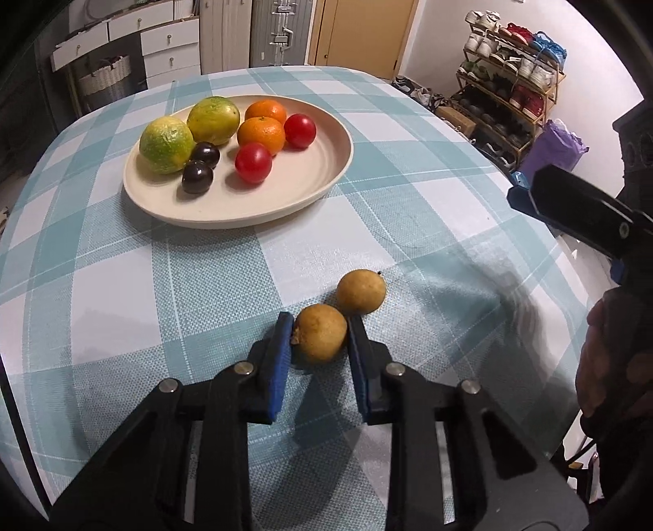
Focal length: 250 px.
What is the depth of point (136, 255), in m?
0.139
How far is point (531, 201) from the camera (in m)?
0.130
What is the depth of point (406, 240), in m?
0.179
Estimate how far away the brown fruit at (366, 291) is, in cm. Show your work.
Physical span ≈ 2.7 cm
Opposite edges: (336, 291), (386, 291)
Apparent span = 386 - 336 = 50 px
Depth = focal length * physical span / apparent span = 250 * 2.7 / 50 = 13.5 cm
